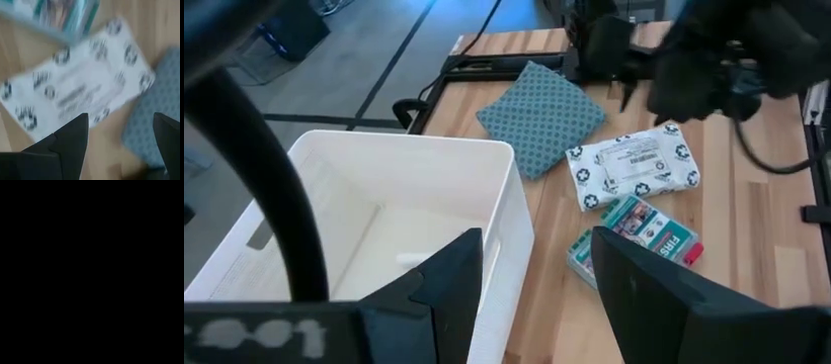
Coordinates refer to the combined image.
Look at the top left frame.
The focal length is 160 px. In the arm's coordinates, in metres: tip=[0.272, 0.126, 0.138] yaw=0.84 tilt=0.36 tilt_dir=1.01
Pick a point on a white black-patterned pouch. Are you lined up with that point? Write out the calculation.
White black-patterned pouch: pixel (75, 95)
Spot straight below the gripper: (82, 81)
Offset right in the picture: about -0.010 m
Offset up in the picture: about -0.017 m
Picture right, in the arm's axes = (cos(yaw), sin(yaw)) = (cos(0.84), sin(0.84)) = (0.667, 0.745)
Picture up, in the arm's axes = (-sin(yaw), cos(yaw)) = (-0.745, 0.667)
Move = offset right * picture right + offset up * picture up = -0.010 * (0.667, 0.745) + (-0.017) * (-0.745, 0.667) = (0.006, -0.019) m
Goal = tip + move = (0.272, 0.126) + (0.006, -0.019) = (0.278, 0.107) m
Length of the move = sqrt(0.006^2 + (-0.019)^2) = 0.01992 m
Lined up (within 0.02 m)? 0.01992 < 0.02, so yes
